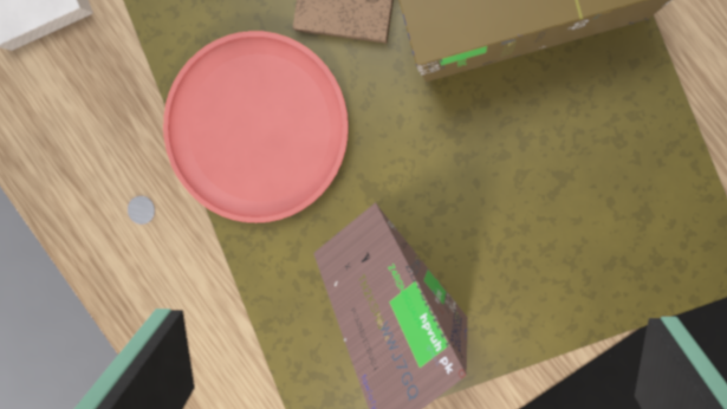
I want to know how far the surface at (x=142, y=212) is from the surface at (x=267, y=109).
~0.142 metres.

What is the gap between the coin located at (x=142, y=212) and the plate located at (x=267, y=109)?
~0.038 metres.

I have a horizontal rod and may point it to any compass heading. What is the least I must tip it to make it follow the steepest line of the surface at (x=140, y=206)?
~0 degrees.

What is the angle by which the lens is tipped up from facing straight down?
~12 degrees.

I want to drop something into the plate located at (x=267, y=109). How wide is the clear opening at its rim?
~0.147 metres.

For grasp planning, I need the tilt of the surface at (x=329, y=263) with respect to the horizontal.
~45 degrees.

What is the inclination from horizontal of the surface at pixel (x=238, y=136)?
~0 degrees.

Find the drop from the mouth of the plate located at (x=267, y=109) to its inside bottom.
~0.009 metres.

